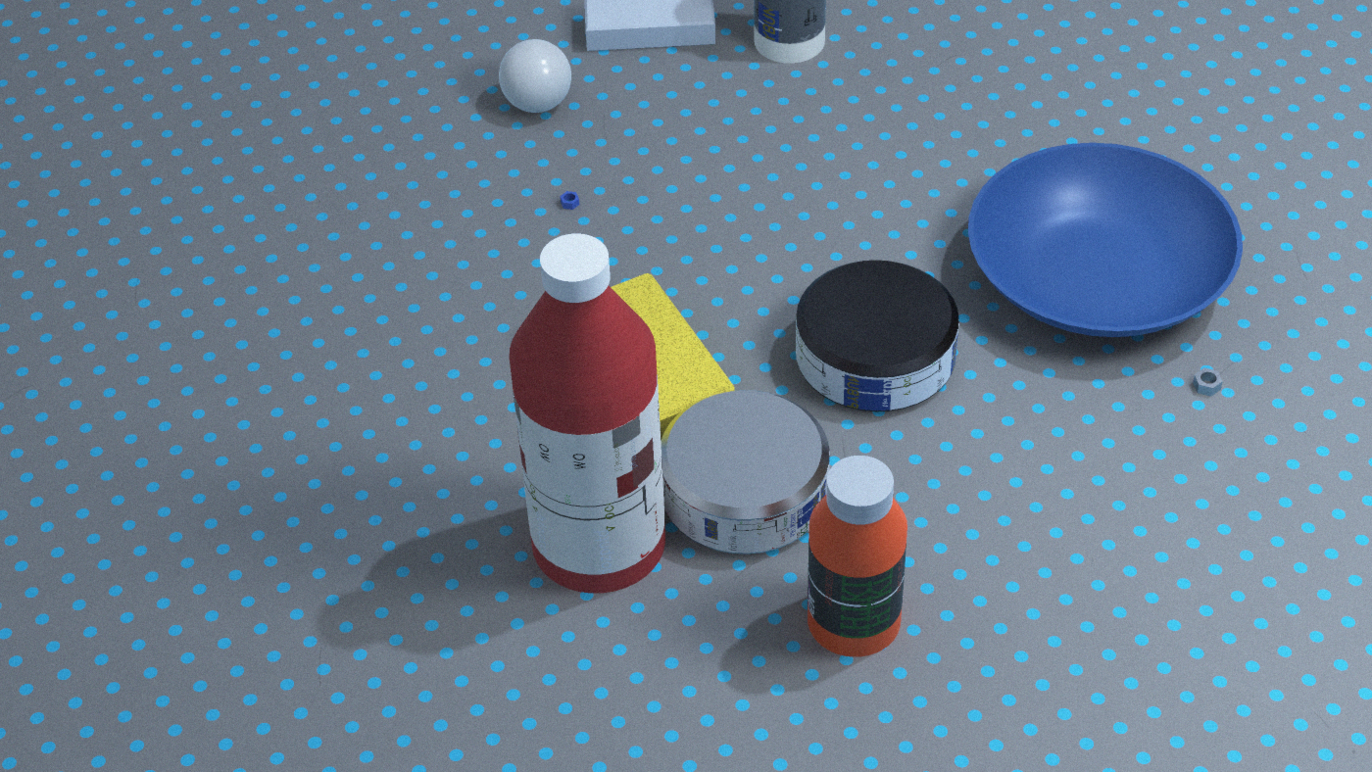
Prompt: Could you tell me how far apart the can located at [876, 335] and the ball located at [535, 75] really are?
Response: 28 cm

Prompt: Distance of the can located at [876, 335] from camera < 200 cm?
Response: yes

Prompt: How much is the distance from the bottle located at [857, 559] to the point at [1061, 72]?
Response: 46 cm

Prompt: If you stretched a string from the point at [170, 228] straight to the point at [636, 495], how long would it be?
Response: 38 cm

